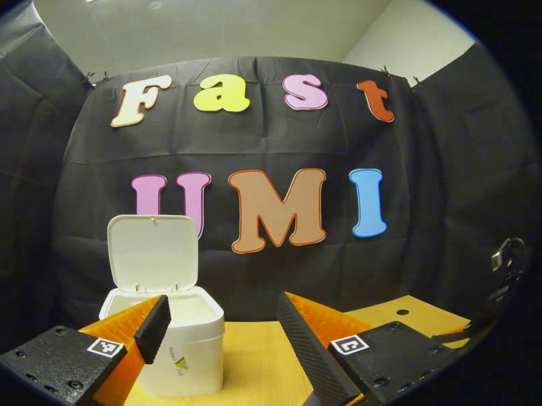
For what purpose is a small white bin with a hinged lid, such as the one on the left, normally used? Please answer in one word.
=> Disposal
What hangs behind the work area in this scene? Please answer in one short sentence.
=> A black cloth backdrop decorated with colourful letters hangs behind the work area.
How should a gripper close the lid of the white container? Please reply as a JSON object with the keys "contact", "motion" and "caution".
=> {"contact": "the back of the raised lid", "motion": "push the lid forward and down about its hinge", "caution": "press gently so that the container does not tip or slide"}
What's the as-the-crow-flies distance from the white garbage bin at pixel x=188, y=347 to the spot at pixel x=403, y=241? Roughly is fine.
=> ~808 millimetres.
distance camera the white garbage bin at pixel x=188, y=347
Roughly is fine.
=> ~236 millimetres.
